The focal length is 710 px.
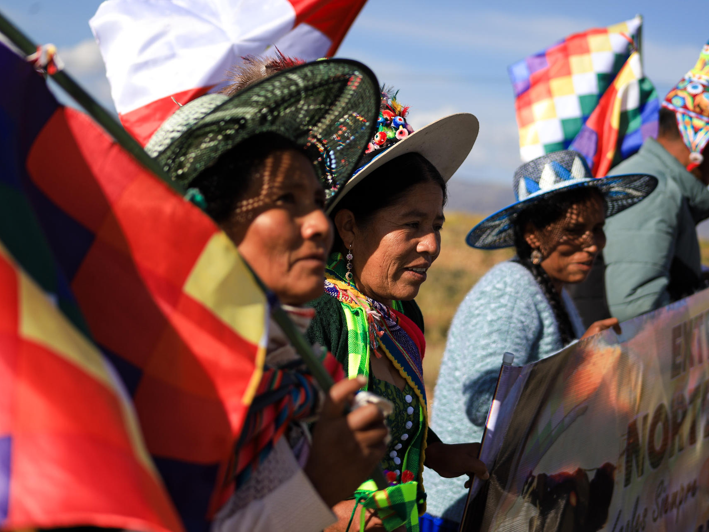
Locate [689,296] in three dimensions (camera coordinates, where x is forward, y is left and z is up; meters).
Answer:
(3.55, -1.67, -0.15)

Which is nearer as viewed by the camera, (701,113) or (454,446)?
(454,446)

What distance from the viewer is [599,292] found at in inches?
161

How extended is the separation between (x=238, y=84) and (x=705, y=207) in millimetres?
3327

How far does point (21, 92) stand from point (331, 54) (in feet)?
10.5

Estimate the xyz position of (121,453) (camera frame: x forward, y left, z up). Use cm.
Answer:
(93, 31, -25)

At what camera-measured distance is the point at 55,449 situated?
898 mm

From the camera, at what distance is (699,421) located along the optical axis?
3537 mm

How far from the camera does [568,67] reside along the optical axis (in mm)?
5498

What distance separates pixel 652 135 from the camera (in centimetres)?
505

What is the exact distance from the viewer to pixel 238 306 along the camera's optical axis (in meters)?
1.26

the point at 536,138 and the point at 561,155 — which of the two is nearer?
the point at 561,155

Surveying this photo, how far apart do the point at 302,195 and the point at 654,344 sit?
213 centimetres

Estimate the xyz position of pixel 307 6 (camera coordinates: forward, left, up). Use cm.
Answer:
(398, 26, 145)

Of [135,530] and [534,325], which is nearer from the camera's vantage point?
[135,530]

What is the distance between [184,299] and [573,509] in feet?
6.04

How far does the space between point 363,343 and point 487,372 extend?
901 mm

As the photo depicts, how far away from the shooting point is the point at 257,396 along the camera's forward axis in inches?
52.9

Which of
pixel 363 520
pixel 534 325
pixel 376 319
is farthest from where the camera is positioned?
pixel 534 325

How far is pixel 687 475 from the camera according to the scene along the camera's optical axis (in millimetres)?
3387

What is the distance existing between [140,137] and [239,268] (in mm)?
2236

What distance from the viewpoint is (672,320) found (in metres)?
3.22

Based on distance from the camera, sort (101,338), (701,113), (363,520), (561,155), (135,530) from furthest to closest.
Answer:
(701,113) > (561,155) > (363,520) > (101,338) > (135,530)
